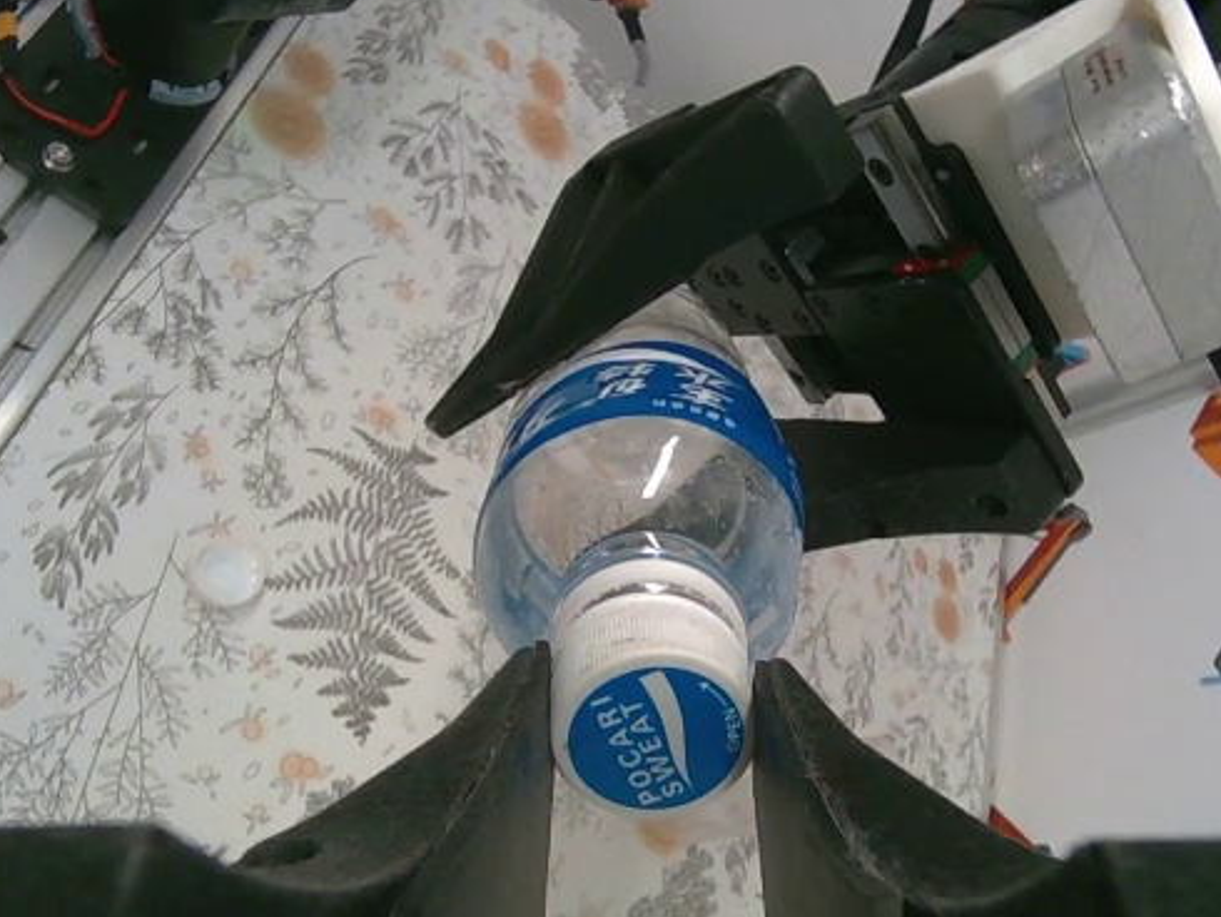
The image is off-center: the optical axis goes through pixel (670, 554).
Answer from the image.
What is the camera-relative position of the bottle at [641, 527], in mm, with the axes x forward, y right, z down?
(163, -5, -5)
